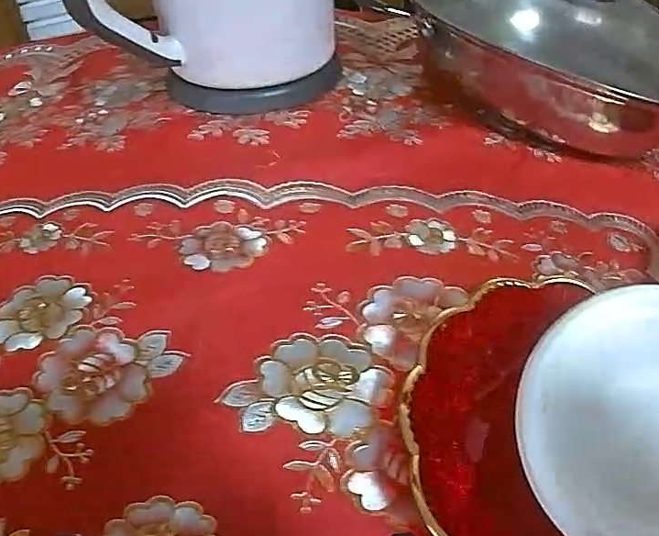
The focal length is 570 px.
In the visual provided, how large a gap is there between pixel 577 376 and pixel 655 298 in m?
0.055

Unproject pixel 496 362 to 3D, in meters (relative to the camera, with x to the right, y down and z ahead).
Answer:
(0.079, 0.041, 0.255)

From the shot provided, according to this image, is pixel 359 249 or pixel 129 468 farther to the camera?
pixel 359 249

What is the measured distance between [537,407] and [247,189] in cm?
21.4

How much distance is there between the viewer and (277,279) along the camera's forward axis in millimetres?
298

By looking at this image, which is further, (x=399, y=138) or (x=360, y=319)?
(x=399, y=138)

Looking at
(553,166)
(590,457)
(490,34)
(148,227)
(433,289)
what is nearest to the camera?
(590,457)

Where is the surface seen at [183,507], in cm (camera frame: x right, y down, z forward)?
(-6.0, 9.9, 21.4)

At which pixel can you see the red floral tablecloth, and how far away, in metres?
[170,309], 0.284 metres

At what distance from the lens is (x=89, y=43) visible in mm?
522

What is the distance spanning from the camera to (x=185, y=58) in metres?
0.386

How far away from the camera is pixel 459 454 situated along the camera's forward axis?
230mm

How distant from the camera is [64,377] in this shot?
0.255 metres

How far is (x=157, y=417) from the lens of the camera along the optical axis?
243 millimetres

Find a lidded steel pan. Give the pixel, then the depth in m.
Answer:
(554,45), 0.455 m

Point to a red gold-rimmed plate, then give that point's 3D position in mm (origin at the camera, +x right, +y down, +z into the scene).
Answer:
[474, 457], at (65, 79, 231)

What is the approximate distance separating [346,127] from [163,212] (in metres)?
0.144

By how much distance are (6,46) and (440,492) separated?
1.103 metres

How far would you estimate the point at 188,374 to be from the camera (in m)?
0.258

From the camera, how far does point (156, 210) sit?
0.337 metres
